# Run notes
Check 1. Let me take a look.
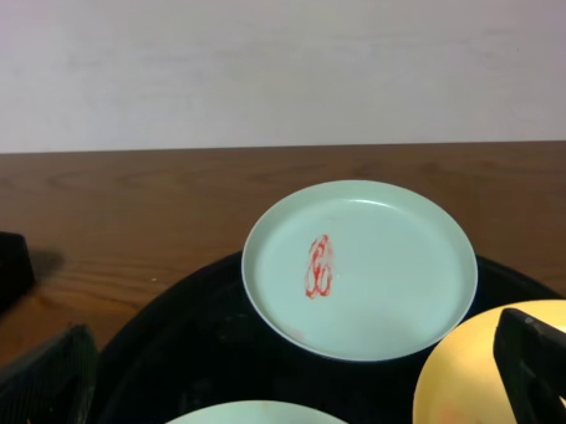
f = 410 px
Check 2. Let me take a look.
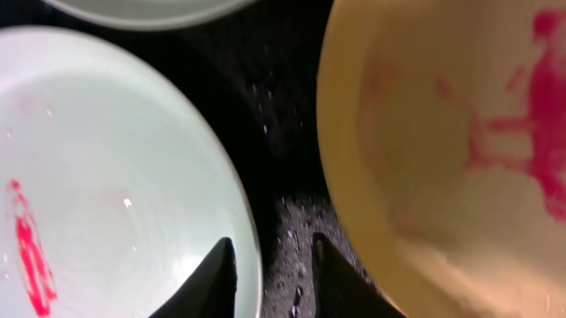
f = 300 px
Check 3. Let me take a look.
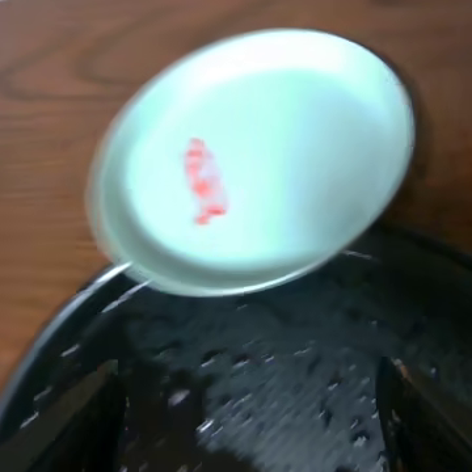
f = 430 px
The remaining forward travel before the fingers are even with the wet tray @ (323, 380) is 9.9cm.
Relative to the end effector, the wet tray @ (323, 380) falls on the right.
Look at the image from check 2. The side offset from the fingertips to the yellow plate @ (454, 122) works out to 6.3cm right.
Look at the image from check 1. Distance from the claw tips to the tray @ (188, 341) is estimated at 23.8cm.
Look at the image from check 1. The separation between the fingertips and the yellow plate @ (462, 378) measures 20.7cm.
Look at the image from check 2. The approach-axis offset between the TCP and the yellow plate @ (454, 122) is 2.4cm.
